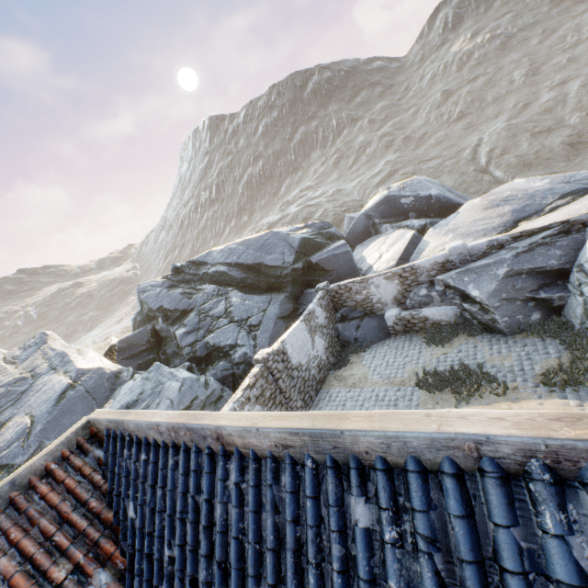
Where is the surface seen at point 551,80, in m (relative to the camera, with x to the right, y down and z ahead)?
(35.64, -29.54, 40.66)

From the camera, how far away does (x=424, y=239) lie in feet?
54.4

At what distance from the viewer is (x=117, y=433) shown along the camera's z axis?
12.2ft

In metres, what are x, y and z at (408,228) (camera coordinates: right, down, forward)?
(7.51, -4.32, 19.31)

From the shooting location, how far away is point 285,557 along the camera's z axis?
2.03 meters

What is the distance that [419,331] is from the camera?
44.2 feet

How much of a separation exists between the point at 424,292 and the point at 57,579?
43.6 ft

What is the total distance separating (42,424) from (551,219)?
22590 millimetres

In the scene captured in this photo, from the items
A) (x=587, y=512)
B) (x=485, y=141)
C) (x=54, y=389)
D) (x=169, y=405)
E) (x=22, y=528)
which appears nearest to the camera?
(x=587, y=512)

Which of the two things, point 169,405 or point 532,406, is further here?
point 169,405

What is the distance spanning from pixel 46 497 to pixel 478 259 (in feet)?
46.1

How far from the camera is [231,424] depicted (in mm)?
2434

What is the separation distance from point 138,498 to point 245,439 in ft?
6.30

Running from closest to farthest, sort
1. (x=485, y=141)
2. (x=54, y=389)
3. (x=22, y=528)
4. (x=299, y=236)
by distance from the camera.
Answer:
(x=22, y=528)
(x=54, y=389)
(x=299, y=236)
(x=485, y=141)

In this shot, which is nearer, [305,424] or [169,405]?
[305,424]

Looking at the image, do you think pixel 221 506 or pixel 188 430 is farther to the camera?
pixel 188 430

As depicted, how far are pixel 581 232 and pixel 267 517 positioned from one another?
13.8 m

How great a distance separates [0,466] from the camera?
11.1m

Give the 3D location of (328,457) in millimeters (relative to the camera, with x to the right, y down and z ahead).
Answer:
(226, 1077, 1932)

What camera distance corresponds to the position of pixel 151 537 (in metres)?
2.94

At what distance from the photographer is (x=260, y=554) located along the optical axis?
215cm

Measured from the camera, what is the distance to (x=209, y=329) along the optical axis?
52.1 feet

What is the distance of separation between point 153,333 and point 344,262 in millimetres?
12673
